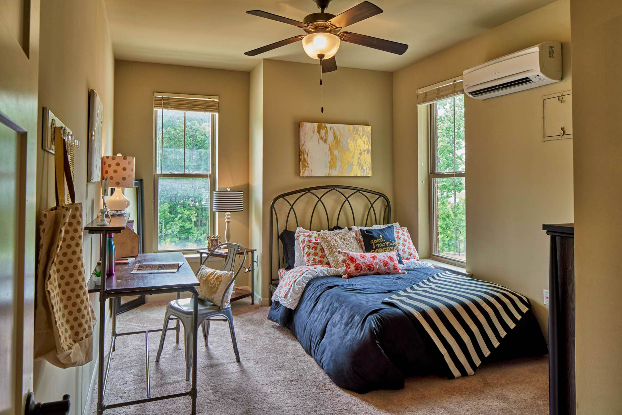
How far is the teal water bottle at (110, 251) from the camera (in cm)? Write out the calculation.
Endpoints: (111, 233), (110, 275)
Real size ≈ 25.7 cm
Apparent size = √((111 − 110)² + (275 − 233)²) = 42 px
Focal length ≈ 420 px
Depth = focal length × real size / apparent size = 420 × 25.7 / 42 = 257.0 cm
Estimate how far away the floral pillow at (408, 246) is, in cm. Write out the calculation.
Endpoints: (397, 227), (411, 260)
Real size ≈ 37.9 cm
Apparent size = √((411 − 397)² + (260 − 227)²) = 36 px
Depth = focal length × real size / apparent size = 420 × 37.9 / 36 = 442.2 cm
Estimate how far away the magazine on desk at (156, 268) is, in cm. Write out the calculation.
Endpoints: (133, 268), (179, 267)
Real size ≈ 30.4 cm
Apparent size = √((179 − 133)² + (268 − 267)²) = 46 px
Depth = focal length × real size / apparent size = 420 × 30.4 / 46 = 277.6 cm
